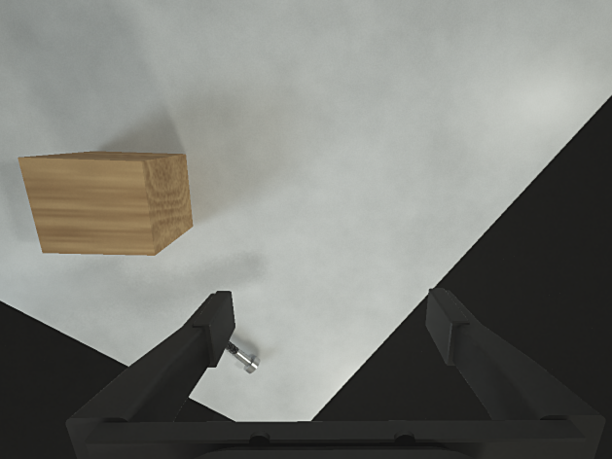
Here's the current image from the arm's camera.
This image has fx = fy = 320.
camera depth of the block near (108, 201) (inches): 8
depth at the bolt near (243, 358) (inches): 11
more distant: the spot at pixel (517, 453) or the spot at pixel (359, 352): spot at pixel (359, 352)
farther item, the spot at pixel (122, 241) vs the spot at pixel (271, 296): spot at pixel (271, 296)
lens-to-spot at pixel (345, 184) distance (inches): 10
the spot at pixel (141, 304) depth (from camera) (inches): 11
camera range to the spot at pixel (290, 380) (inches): 12
